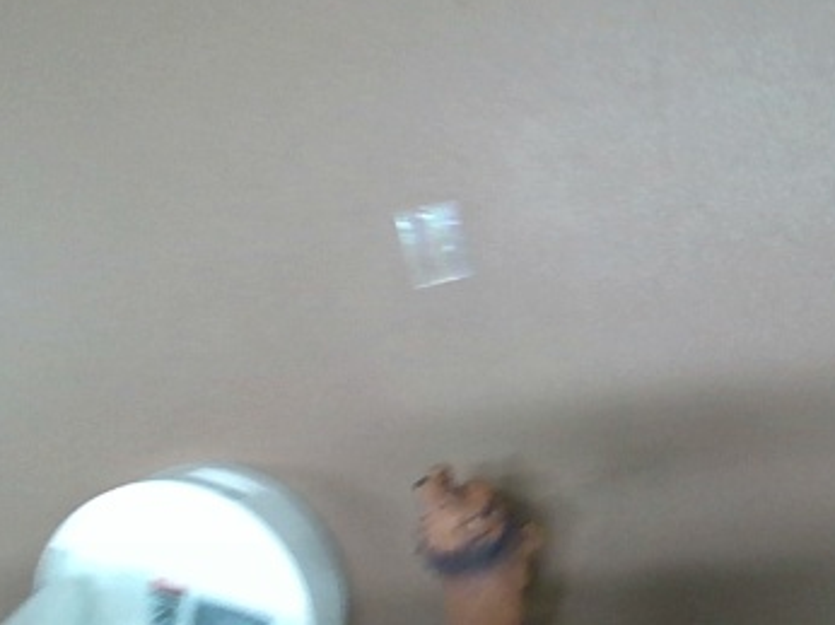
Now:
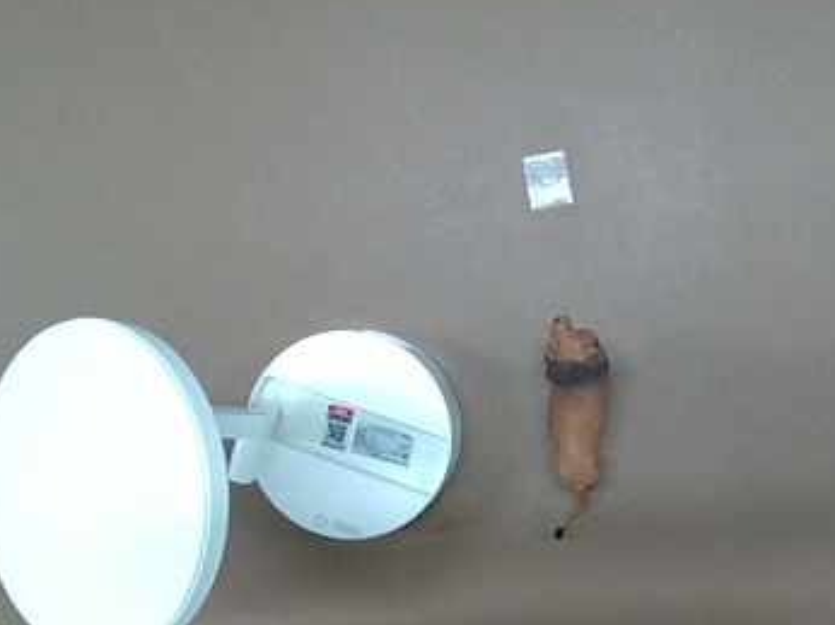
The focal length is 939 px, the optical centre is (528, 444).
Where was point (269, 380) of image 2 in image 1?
[59, 553]
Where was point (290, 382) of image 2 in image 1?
[91, 555]
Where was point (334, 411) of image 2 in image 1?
[156, 589]
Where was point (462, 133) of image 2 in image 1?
[310, 181]
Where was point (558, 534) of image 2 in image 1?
out of view
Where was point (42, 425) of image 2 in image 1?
out of view
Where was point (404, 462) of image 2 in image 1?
out of view
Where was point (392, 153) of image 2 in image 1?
[217, 215]
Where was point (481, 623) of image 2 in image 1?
out of view
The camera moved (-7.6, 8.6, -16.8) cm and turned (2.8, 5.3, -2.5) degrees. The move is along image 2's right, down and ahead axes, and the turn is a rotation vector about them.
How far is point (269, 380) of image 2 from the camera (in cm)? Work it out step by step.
Match in image 1: (59, 553)
Lens distortion: small
With the camera's turn undone = (59, 553) rotated by (-2.8, -5.3, 2.5) degrees = (-64, 583)
Shift in x = -64 − 269 = -333 px
Pixels from centre = -64 − 528 = -592 px
Depth = (focal length × move right − pixels from centre × move ahead) ÷ shift = (939 × (-7.6) − (-592) × (-16.8)) ÷ (-333) = (-7136.4 − 9945.6) ÷ (-333) = -17082 ÷ (-333) = 51.3 cm
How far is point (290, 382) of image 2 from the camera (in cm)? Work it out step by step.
Match in image 1: (91, 555)
Lens distortion: small
With the camera's turn undone = (91, 555) rotated by (-2.8, -5.3, 2.5) degrees = (-29, 586)
Shift in x = -29 − 290 = -319 px
Pixels from centre = -29 − 528 = -557 px
Depth = (focal length × move right − pixels from centre × move ahead) ÷ shift = (939 × (-7.6) − (-557) × (-16.8)) ÷ (-319) = (-7136.4 − 9357.6) ÷ (-319) = -16494 ÷ (-319) = 51.7 cm
